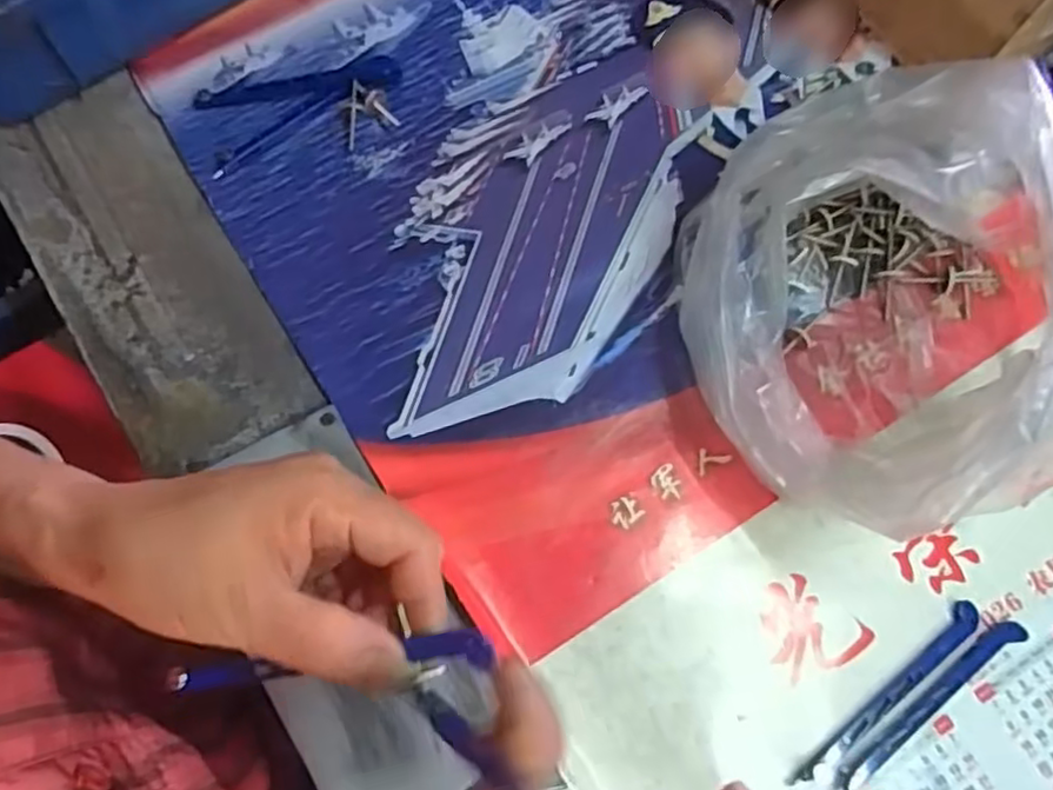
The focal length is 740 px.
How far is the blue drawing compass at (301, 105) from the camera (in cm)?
43.1
